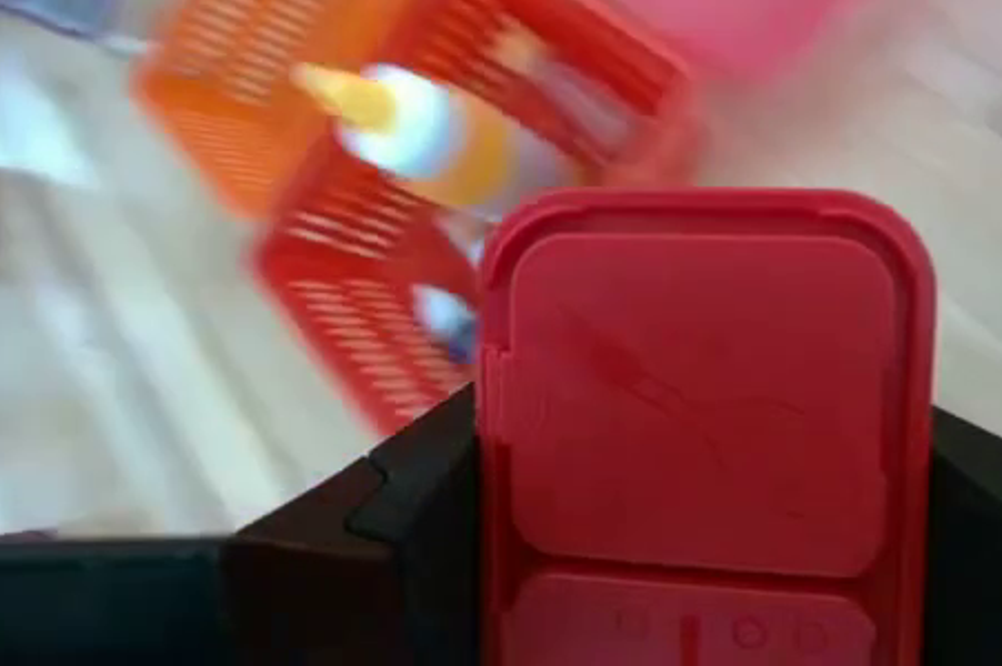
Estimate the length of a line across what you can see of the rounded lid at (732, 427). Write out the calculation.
Actual span: about 4.7 cm
Endpoints: (476, 427), (929, 427)
Span in the image = 929 - 476 = 453 px
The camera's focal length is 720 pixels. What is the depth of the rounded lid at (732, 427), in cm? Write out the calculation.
Distance from the camera = focal length * actual span / span in the image = 720 * 4.7 / 453 = 7.5 cm
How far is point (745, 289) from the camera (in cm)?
7.2
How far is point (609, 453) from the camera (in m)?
0.075
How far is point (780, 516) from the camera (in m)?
0.072
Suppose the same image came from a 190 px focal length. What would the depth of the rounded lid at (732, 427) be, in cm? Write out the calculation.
Distance from the camera = focal length * actual span / span in the image = 190 * 4.7 / 453 = 2.0 cm
